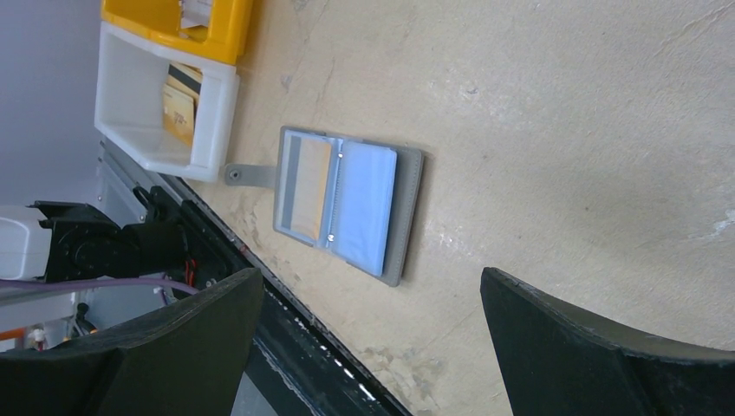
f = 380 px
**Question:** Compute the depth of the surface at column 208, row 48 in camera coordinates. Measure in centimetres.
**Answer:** 34.5 cm.

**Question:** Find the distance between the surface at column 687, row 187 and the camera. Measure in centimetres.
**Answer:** 18.7 cm.

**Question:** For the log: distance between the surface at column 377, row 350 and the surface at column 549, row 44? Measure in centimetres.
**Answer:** 25.6 cm.

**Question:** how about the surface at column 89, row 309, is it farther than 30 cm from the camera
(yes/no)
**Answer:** Yes.

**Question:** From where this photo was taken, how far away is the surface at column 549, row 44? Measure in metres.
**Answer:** 0.219 m.

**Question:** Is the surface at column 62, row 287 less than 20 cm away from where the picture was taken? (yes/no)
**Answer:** No.

